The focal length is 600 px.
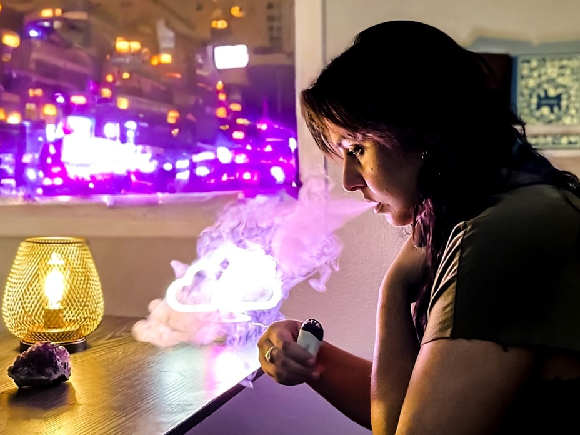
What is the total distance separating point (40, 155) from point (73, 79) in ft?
0.78

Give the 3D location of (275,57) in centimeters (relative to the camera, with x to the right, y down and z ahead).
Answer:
(-4, -41, 152)

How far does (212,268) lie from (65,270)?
329mm

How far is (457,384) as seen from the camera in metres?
0.67

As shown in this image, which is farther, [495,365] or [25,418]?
[25,418]

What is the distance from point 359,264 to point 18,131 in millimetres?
1052

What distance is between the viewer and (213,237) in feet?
5.11

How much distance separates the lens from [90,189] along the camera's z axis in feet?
5.47

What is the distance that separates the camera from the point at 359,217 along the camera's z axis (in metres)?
1.49

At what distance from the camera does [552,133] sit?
1.32 m

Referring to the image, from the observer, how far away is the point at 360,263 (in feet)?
4.91

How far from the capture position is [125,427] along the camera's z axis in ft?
2.90

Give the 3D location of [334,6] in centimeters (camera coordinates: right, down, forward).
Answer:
(11, -52, 148)

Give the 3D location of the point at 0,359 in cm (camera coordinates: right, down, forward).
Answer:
(-60, 30, 124)

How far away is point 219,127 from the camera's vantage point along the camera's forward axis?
1.57 m

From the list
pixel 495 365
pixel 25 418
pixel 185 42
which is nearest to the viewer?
pixel 495 365

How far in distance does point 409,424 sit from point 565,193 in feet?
1.16

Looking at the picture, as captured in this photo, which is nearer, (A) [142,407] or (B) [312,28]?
(A) [142,407]

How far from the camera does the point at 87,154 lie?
65.8 inches

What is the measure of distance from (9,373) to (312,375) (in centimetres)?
54

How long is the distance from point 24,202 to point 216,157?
599mm

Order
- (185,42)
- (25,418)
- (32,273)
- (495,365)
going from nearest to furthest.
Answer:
(495,365) < (25,418) < (32,273) < (185,42)

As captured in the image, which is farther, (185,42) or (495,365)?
(185,42)
